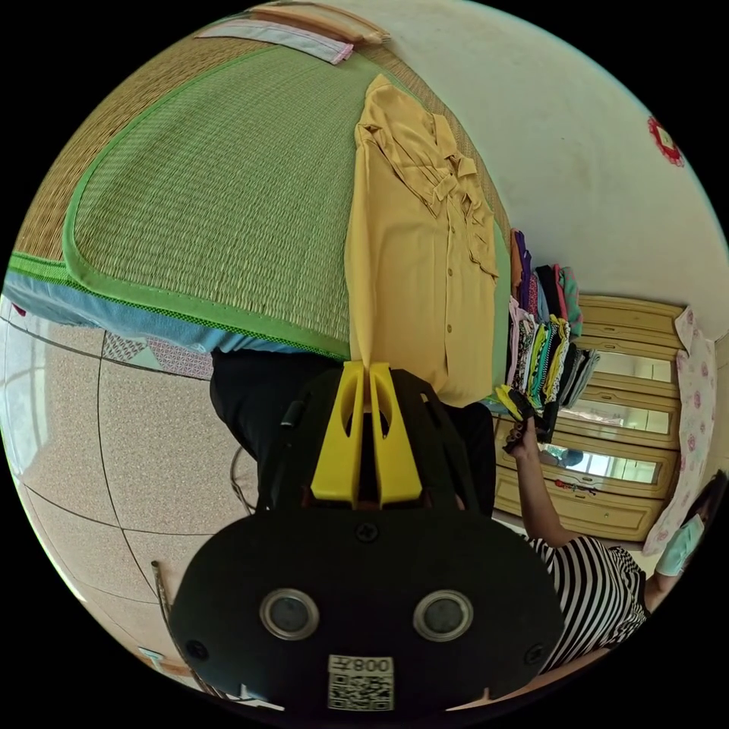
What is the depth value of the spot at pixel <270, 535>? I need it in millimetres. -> That's 44mm.
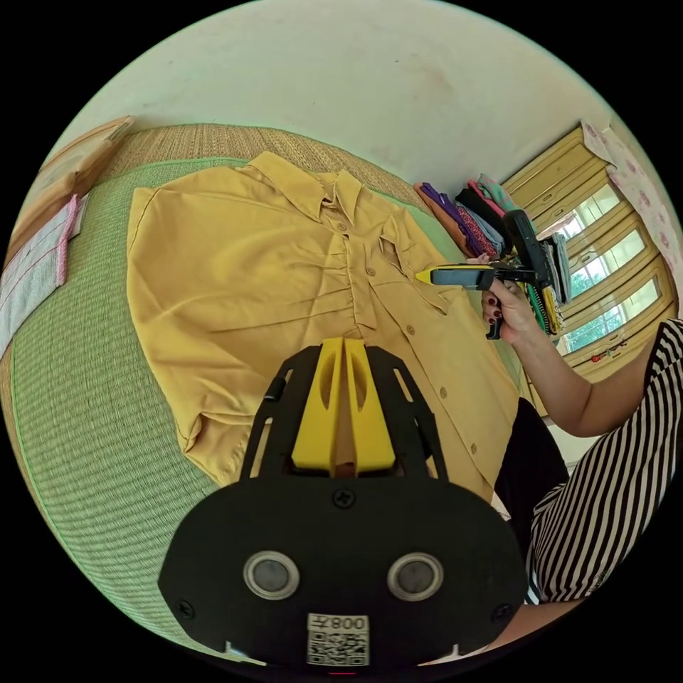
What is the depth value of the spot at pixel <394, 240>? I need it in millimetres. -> That's 384mm.
